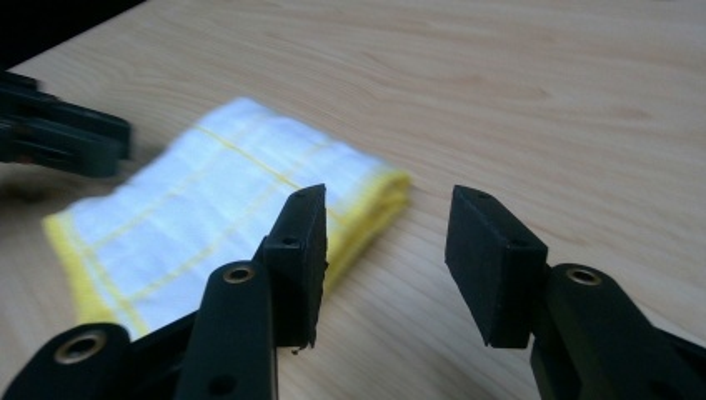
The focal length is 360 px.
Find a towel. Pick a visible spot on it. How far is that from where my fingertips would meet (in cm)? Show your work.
Where the fingertips would meet: at (381, 220), depth ≈ 11.2 cm
Towel: at (140, 240), depth ≈ 16.4 cm
Ahead = object depth - fingertip depth = 16.4 - 11.2 = 5.2 cm
Right of the fingertips ≈ -10.5 cm
Down from the fingertips ≈ 1.2 cm
Straight-line distance = √(ahead² + right² + down²) = √(5.2² + (-10.5)² + 1.2²) = 11.8 cm
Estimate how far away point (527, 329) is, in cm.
7.5
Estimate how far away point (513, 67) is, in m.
0.24
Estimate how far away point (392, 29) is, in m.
0.30
